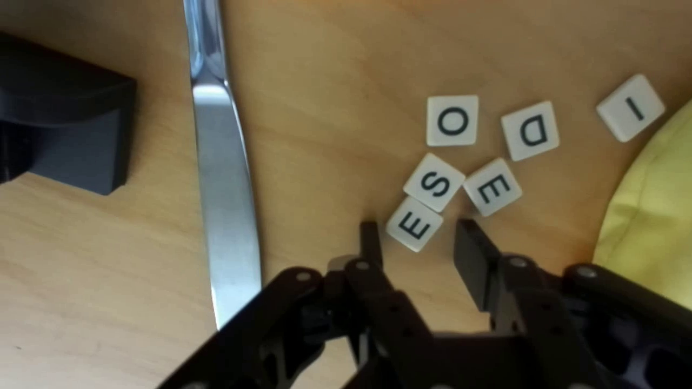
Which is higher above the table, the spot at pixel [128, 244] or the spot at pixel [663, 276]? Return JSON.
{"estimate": "spot at pixel [663, 276]"}
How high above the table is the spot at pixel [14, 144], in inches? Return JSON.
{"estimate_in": 0.8}
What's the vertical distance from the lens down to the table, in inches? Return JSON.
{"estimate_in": 6.0}
